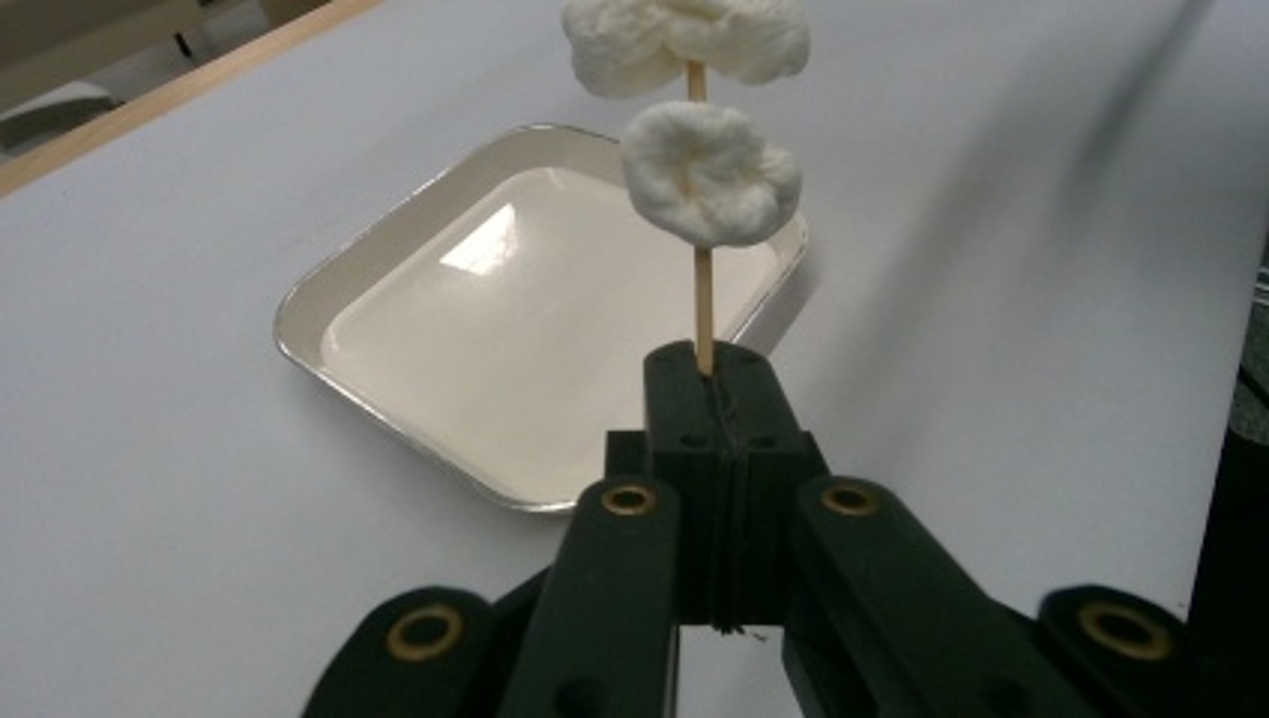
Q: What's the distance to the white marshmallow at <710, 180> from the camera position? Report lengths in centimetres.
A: 9.7 centimetres.
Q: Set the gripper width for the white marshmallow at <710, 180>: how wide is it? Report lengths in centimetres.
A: 1.9 centimetres.
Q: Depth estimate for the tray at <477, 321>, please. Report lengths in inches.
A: 9.4 inches.
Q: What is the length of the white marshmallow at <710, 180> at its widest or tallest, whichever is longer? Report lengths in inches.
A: 1.1 inches.
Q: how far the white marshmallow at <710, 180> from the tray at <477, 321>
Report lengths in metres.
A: 0.158 metres.
